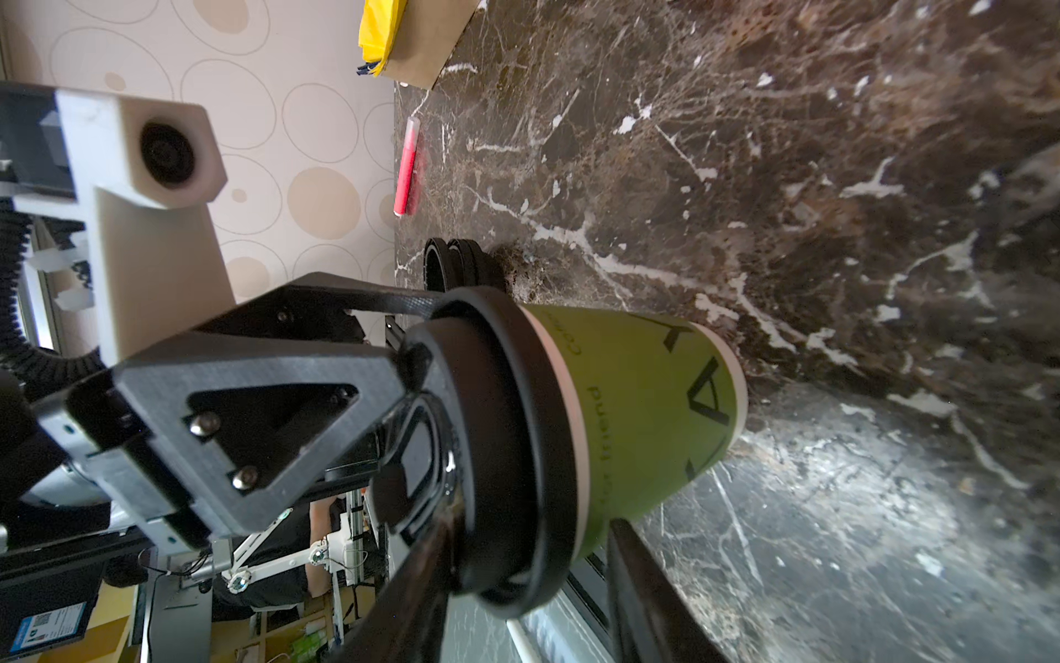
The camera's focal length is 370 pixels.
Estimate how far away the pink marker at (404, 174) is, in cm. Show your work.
Physical size: about 13.0 cm
Edge pixels: (398, 216), (415, 116)
Size in the image = sqrt((415 - 398)^2 + (216 - 116)^2) = 101 px
Depth = focal length * physical size / size in the image = 370 * 13.0 / 101 = 47.6 cm
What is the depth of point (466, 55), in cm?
34.7
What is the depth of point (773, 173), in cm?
13.7
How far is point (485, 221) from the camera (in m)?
0.334
